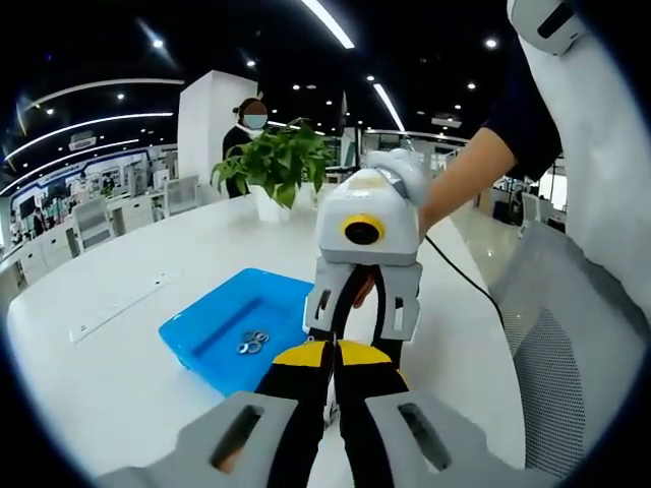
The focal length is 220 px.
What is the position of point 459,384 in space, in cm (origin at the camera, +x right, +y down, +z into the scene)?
(13.7, 14.9, 16.1)

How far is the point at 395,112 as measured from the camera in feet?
14.81

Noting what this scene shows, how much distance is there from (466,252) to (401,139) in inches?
219.68

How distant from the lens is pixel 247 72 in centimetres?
264.7

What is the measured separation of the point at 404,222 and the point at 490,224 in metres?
5.27

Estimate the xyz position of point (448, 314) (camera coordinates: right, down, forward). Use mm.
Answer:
(176, 104, 274)

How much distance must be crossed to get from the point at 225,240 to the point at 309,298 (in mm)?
463

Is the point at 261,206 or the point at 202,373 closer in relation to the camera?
the point at 202,373

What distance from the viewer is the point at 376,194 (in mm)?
128

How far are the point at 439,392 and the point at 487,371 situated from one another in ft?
0.24

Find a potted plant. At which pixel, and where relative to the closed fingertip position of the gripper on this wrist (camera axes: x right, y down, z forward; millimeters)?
[275,169], offset (-161, -276, 463)

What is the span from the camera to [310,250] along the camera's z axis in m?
0.49

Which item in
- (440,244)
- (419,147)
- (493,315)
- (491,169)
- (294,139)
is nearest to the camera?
(491,169)

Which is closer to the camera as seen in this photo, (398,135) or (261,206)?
(261,206)

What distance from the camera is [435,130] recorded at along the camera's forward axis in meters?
4.66

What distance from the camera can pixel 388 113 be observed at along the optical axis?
4.66 meters

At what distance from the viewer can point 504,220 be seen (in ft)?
12.87

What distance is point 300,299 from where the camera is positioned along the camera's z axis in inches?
10.69
